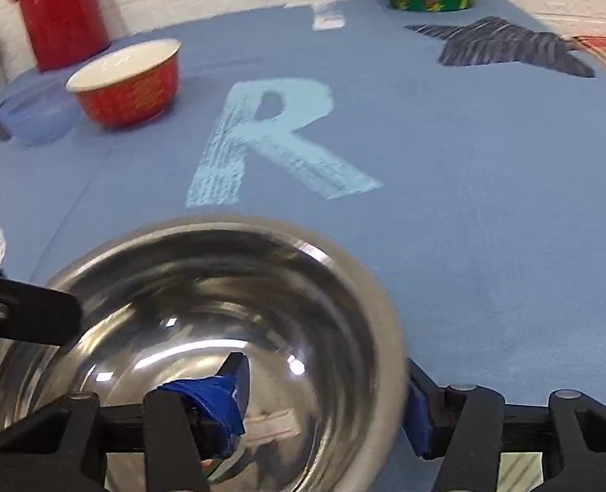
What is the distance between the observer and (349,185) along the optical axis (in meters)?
0.275

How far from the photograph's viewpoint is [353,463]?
0.312ft

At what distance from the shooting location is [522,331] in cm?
17.9

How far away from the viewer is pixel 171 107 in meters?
0.417

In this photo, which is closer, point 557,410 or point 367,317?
point 557,410

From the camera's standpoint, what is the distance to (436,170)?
274 millimetres

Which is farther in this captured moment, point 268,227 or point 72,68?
point 72,68

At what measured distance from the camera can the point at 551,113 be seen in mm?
314

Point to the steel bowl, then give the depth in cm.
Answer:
(198, 331), 17.1 cm

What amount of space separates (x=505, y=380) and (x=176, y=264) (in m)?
0.130

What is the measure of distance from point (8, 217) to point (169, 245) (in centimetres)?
23.5

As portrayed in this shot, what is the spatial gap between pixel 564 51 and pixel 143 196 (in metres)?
0.428

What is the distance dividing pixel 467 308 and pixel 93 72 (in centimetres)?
39.6

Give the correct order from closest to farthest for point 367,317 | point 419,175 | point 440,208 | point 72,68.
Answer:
1. point 367,317
2. point 440,208
3. point 419,175
4. point 72,68

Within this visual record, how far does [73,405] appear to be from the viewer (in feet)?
0.264

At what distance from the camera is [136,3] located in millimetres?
726

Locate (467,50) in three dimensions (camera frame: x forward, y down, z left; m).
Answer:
(0.433, -0.198, -0.164)

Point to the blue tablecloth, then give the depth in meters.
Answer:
[517, 229], 0.225 meters

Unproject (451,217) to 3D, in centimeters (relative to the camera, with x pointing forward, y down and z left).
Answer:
(24.0, -1.5, -7.7)
